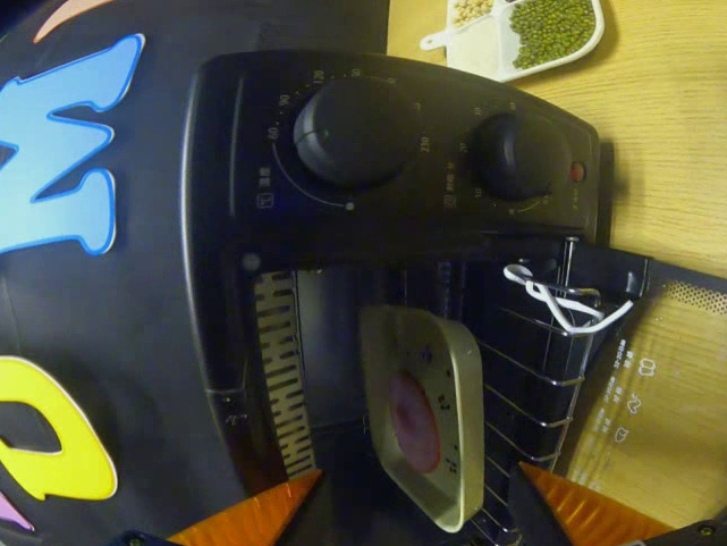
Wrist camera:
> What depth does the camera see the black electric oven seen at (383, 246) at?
About 11.5 cm.
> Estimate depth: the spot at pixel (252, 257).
10.2 cm from the camera.
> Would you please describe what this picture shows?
A sideways view from between two orange gripper fingers shows an open black toaster oven with a pan holding a round pink item on its wire rack, beside a white divided dish of green beans and other foods on a wooden surface and large colourful letters on a black background.
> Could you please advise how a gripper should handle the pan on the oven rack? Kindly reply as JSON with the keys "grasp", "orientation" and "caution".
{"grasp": "Pinch the raised rim of the pan firmly", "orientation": "Keep the pan level so the contents do not slide out", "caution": "Move it slowly, avoid hitting the oven walls or door, and treat it as possibly hot"}
